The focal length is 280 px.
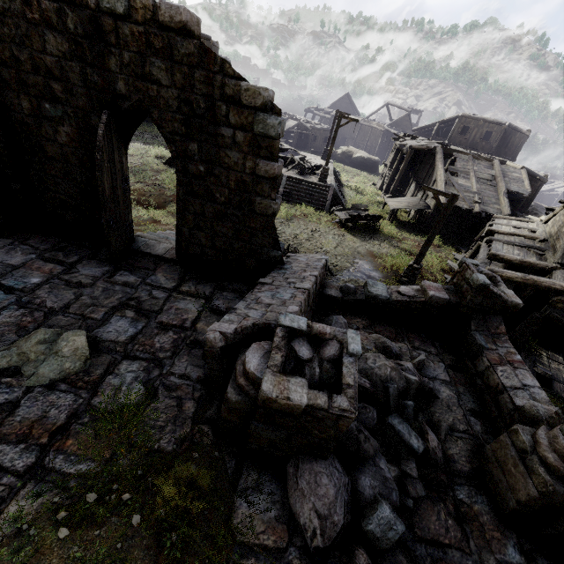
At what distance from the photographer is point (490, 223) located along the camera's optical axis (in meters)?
17.8

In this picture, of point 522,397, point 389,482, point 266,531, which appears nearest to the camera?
point 266,531

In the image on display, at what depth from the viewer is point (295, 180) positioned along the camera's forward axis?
852 inches

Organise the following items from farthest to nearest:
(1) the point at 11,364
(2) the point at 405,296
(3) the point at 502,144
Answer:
(3) the point at 502,144, (2) the point at 405,296, (1) the point at 11,364

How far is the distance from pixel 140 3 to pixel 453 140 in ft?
120

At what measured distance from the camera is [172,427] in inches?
190

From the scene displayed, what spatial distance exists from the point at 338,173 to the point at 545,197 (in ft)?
205

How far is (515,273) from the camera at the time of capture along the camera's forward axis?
1046cm

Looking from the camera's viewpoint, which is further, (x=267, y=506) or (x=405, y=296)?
(x=405, y=296)

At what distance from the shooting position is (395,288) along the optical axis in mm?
8820

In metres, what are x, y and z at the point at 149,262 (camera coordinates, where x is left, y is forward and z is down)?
(4.04, 8.59, -0.60)

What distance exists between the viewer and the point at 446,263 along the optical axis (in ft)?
56.4

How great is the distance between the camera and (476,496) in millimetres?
4980

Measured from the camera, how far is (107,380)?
5.26 meters

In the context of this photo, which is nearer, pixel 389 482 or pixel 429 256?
pixel 389 482

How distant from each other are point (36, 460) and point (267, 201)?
6.56 meters

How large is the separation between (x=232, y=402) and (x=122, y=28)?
7705 mm

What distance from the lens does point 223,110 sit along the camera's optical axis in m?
6.43

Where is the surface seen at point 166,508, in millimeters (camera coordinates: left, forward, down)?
(1533, 3760, 3025)

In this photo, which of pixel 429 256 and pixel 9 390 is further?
pixel 429 256

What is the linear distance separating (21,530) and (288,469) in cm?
347

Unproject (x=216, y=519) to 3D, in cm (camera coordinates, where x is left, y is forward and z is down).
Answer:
(89, 384, 323)

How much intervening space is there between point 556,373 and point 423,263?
8283mm
